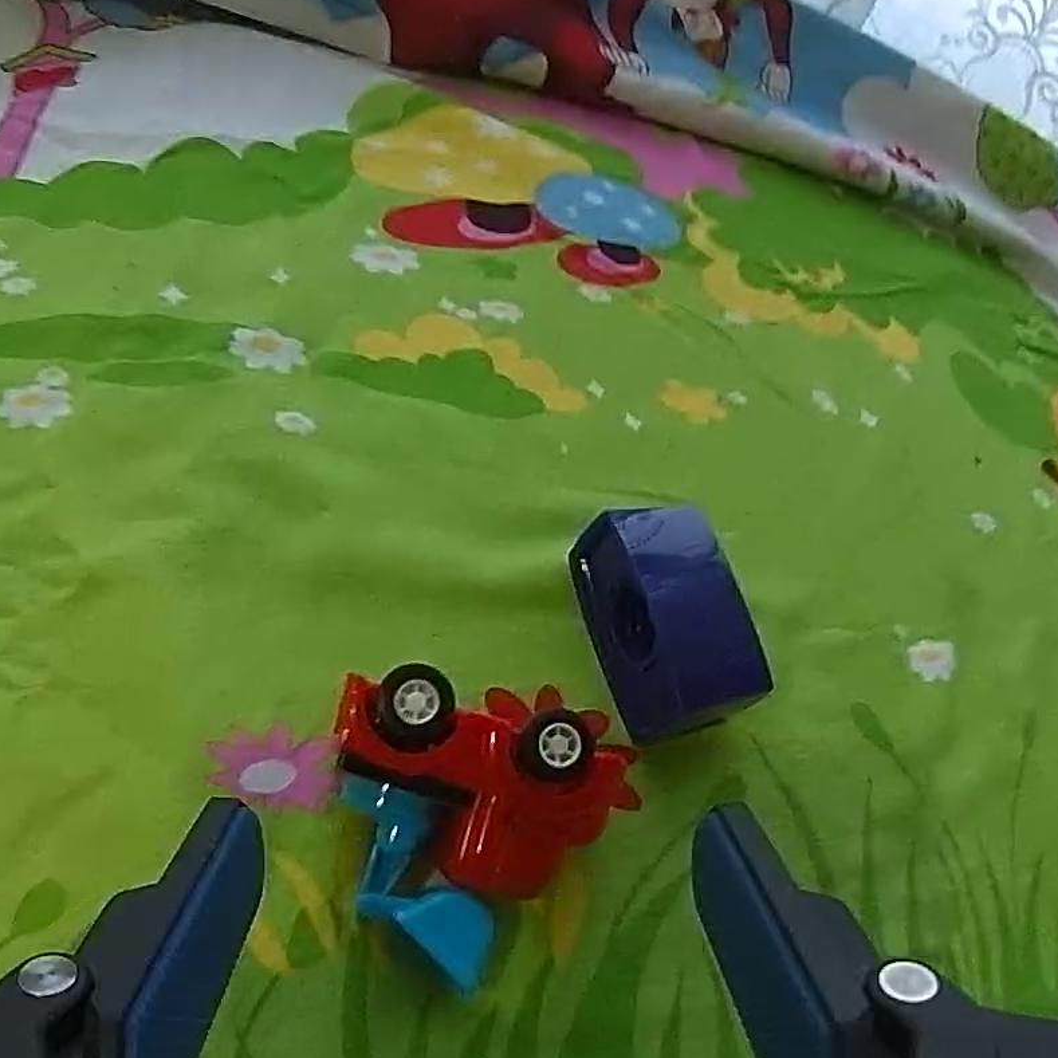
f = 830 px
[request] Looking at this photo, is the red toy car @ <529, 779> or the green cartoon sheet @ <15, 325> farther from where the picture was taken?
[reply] green cartoon sheet
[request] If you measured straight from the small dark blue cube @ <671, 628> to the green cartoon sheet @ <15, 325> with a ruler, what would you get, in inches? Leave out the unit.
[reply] 7.4
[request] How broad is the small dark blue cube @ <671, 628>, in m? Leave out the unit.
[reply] 0.036
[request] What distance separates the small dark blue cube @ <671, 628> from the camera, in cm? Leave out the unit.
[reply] 17.0
